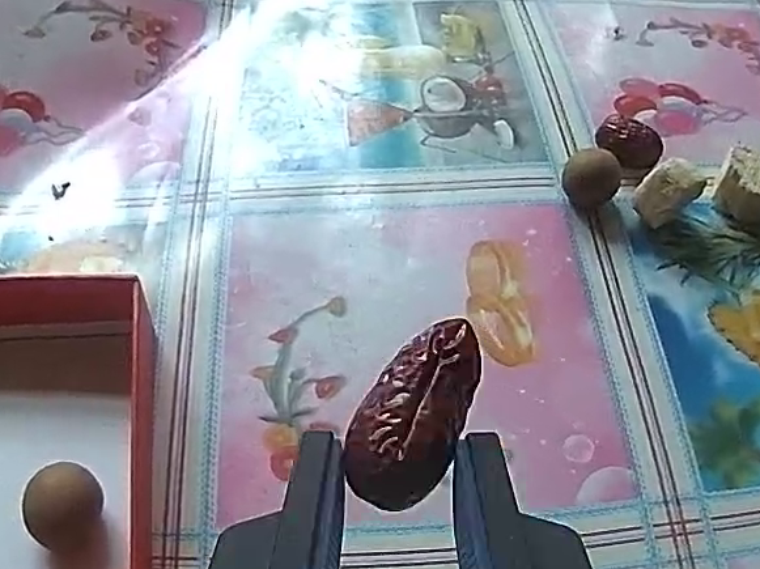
Input: Longest side of the wrinkled dark red dried date — how long? Use mm.
Output: Roughly 34 millimetres.
Input: Find the true width of the wrinkled dark red dried date. Use mm.
Output: Somewhere near 16 millimetres.
Input: Which is farther from the spot the photo was taken from, the wrinkled dark red dried date or the round brown longan?
Output: The round brown longan is further away.
Input: Kindly provide the distance between the wrinkled dark red dried date at (414, 415) and the round brown longan at (64, 500). Use mm.
Output: They're about 132 millimetres apart.
